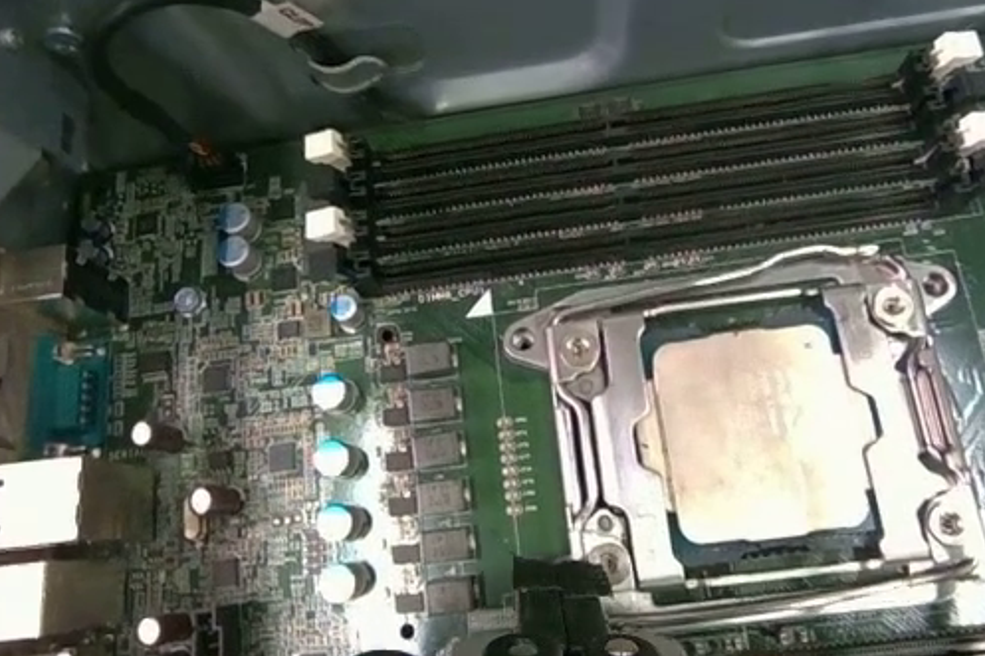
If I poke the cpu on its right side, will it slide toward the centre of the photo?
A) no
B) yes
B) yes

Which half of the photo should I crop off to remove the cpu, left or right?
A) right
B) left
A) right

